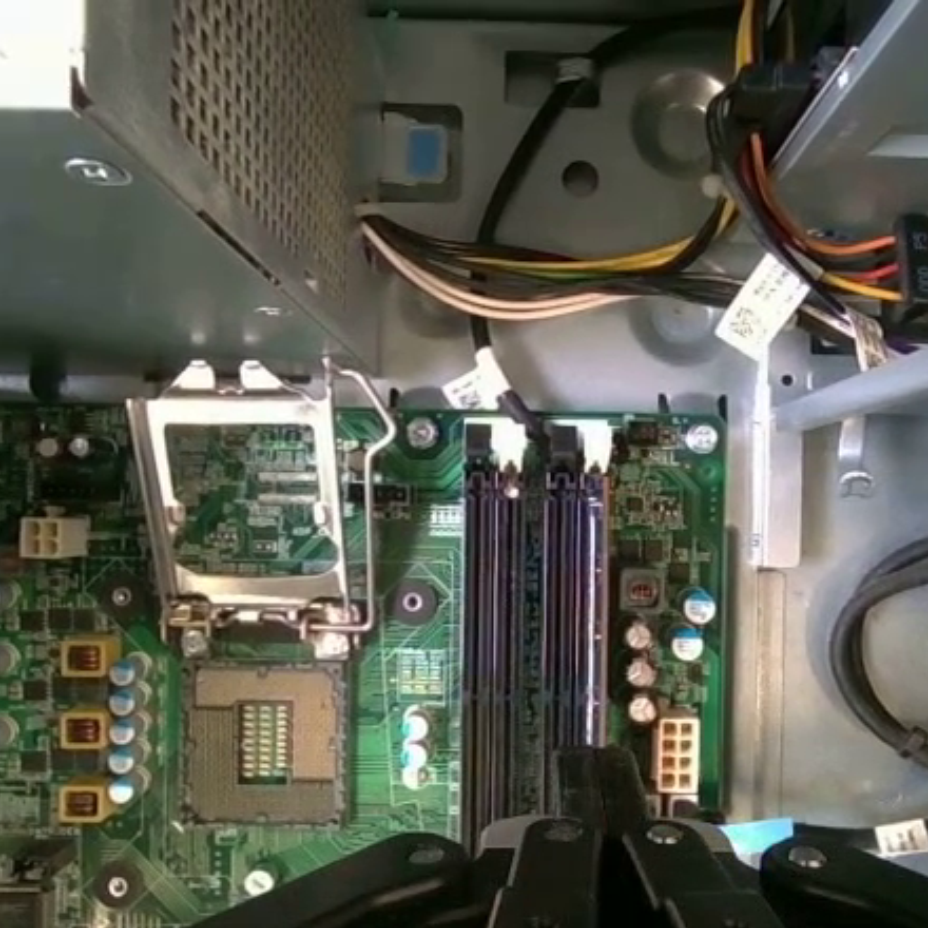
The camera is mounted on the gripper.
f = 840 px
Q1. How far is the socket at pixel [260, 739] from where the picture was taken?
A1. Maybe 21.3 cm.

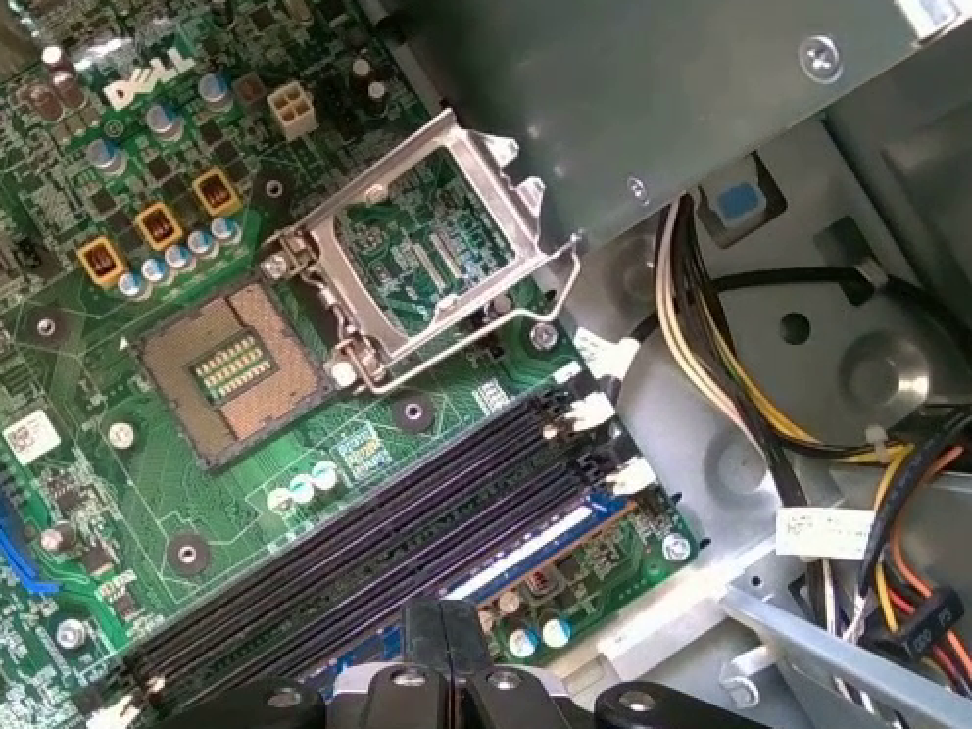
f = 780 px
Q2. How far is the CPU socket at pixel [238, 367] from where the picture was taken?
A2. Maybe 21.8 cm.

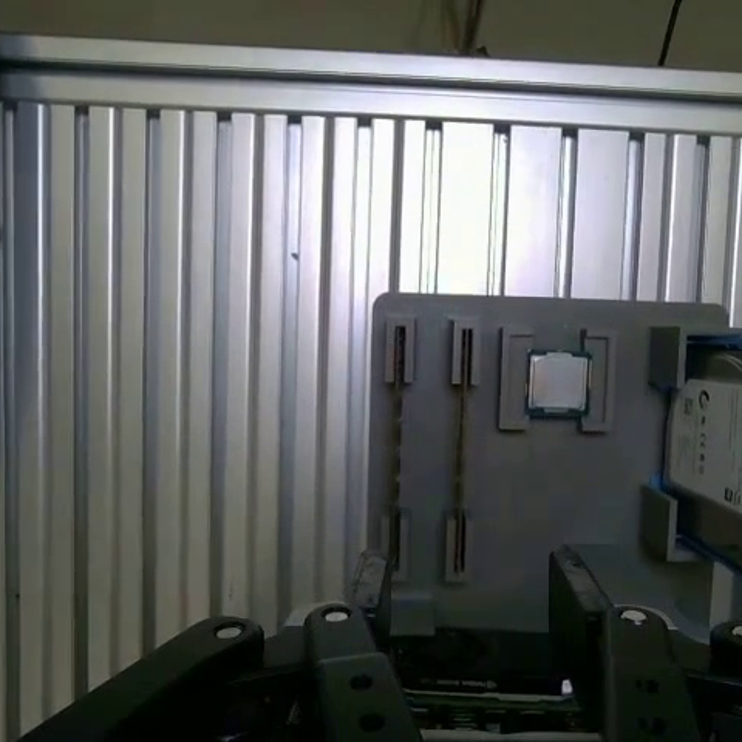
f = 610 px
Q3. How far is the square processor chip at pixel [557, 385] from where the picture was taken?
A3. Maybe 34.0 cm.

